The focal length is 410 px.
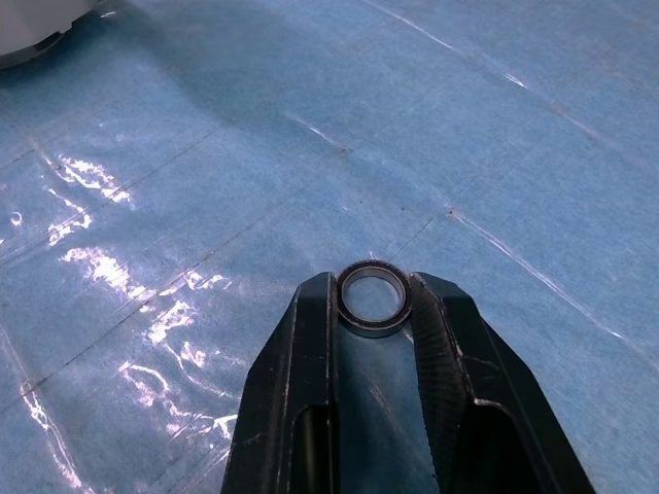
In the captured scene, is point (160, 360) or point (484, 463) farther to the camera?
point (160, 360)

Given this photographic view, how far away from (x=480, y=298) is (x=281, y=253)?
0.055m

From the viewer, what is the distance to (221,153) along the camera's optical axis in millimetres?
135

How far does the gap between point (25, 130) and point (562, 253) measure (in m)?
0.184

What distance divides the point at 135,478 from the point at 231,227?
0.066 metres

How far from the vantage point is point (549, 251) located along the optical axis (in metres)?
0.117

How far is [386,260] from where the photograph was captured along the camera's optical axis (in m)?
0.114

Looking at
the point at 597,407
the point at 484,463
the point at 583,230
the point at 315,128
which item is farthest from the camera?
the point at 315,128

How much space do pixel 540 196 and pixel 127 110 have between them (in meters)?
0.145

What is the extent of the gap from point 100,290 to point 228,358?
0.137 ft

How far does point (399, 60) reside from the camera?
0.163 metres

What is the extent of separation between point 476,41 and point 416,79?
0.038 metres

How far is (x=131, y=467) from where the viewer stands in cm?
8.9

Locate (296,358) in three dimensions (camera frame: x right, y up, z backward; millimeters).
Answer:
(-5, -18, -68)

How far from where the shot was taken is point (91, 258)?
0.116 m

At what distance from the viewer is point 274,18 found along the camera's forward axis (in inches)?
6.99

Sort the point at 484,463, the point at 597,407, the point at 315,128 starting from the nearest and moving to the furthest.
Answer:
1. the point at 484,463
2. the point at 597,407
3. the point at 315,128

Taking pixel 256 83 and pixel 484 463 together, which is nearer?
pixel 484 463

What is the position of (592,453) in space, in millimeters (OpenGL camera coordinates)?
(60, -45, -90)

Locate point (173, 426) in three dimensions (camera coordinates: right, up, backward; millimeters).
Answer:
(-35, -41, -94)

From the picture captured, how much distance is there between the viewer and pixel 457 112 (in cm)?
14.7

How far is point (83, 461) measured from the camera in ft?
0.296

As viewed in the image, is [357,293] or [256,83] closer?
[357,293]
